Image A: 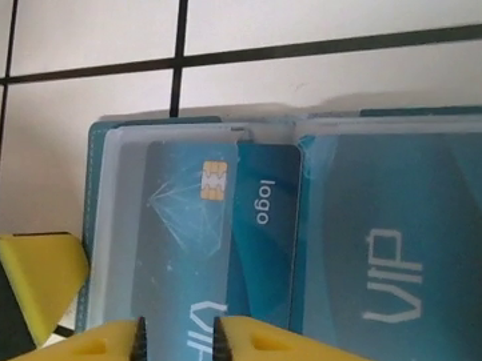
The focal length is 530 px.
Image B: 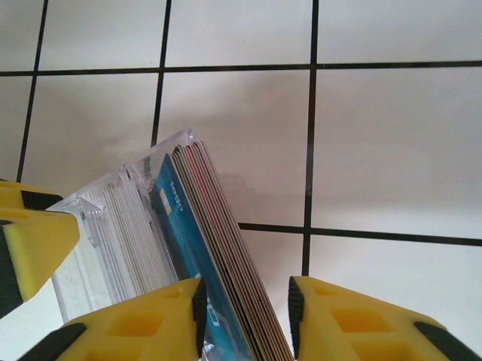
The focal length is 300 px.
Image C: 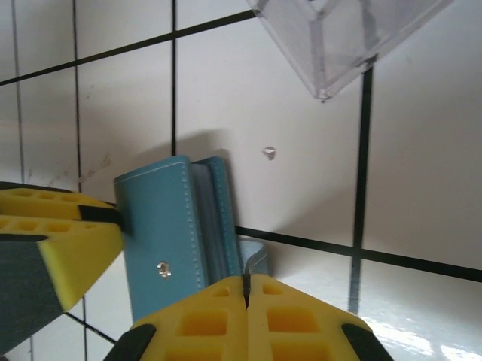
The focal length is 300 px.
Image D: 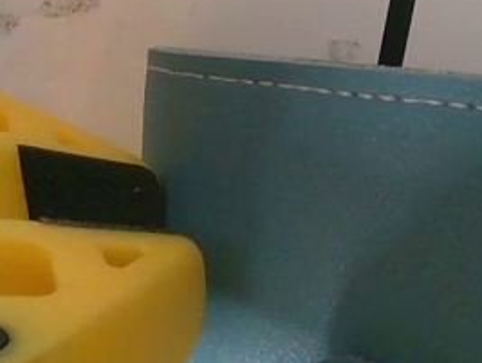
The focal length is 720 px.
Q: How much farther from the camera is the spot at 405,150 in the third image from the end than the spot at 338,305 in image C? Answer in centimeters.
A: 4.7
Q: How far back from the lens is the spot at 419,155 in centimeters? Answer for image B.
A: 16.6
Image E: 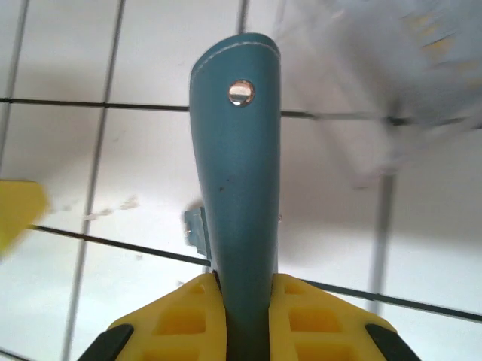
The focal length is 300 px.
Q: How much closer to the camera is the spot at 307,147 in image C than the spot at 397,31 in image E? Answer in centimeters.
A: 4.6
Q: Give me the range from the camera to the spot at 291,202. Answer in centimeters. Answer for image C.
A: 12.9
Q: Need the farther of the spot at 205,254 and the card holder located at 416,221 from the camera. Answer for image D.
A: spot at 205,254
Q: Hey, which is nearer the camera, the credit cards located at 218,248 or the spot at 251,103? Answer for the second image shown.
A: credit cards located at 218,248
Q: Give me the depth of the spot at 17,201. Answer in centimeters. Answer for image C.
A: 15.2
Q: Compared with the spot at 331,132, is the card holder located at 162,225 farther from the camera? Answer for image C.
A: Yes.
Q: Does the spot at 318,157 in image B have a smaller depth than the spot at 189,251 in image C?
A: No.
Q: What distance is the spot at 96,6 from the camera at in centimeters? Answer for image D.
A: 13.5
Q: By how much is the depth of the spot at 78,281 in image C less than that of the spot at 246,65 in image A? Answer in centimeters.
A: 3.0
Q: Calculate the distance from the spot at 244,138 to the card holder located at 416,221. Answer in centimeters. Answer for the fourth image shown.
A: 2.7
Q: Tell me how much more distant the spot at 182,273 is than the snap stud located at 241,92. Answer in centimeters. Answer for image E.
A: 14.2
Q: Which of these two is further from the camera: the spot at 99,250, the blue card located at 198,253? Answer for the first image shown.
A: spot at 99,250
